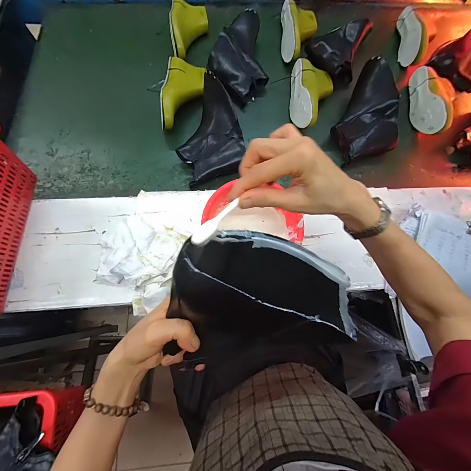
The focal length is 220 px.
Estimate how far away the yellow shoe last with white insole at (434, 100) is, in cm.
61.3
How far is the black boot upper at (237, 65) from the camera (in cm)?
61.3
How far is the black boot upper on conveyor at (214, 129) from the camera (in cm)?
53.1
